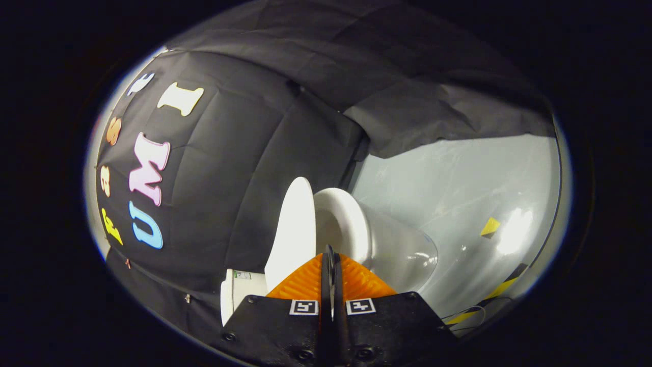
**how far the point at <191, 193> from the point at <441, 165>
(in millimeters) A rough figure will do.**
996 mm

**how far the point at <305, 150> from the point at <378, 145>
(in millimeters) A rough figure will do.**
359 mm

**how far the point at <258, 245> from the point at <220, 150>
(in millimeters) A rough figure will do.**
554 mm

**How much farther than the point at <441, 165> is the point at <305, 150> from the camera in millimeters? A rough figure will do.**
242 mm

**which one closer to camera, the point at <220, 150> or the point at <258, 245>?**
The point at <220, 150>

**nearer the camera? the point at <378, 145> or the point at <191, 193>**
The point at <191, 193>

